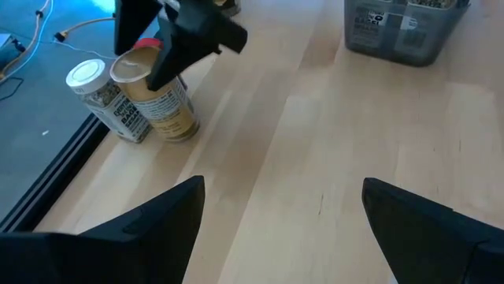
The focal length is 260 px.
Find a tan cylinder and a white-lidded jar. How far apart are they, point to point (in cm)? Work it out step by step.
Tan cylinder: pixel (163, 105), depth ≈ 28.2 cm
White-lidded jar: pixel (90, 82), depth ≈ 26.9 cm
Gap in the image plane ≈ 7.8 cm
Depth gap = 28.2 - 26.9 = 1.3 cm
Distance = √(gap in the image plane² + depth gap²) = √(7.8² + 1.3²) = 7.9 cm
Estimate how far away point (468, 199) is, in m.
0.24
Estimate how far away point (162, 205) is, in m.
0.08
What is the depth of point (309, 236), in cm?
24.4
